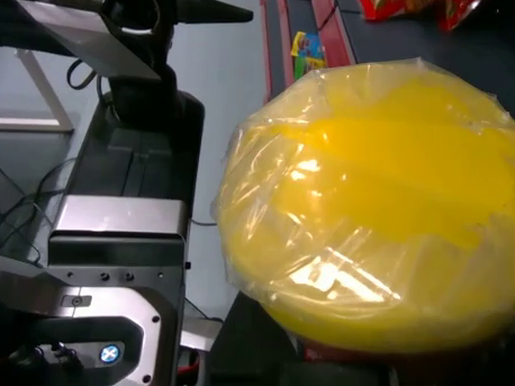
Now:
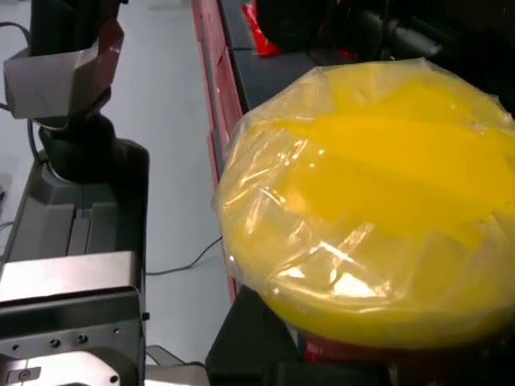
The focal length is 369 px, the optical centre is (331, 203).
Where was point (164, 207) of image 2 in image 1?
[217, 164]
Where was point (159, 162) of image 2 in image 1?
[214, 120]
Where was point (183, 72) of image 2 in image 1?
[244, 35]
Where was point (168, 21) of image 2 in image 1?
out of view
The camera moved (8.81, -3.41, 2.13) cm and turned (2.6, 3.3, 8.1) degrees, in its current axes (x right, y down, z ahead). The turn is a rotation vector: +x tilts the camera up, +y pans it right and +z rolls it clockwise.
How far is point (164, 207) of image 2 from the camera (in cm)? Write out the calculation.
Same point in image 1: (217, 164)
Lens distortion: small
Without the rotation = (217, 164) rotated by (-2.6, -3.3, -8.1) degrees = (190, 198)
Disparity in x = 190 - 164 = 26 px
Pixels from centre = 190 - 331 = -141 px
Depth = (focal length * move right - pixels from centre * move ahead) / disparity = (369 * 8.81 - (-141) * 2.13) / 26 = (3250.89 - (-300.33)) / 26 = 3551.22 / 26 = 136.6 cm
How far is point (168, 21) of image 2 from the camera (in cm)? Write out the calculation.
Same point in image 1: out of view, so can't triangulate
Estimated depth ≈ 220.1 cm
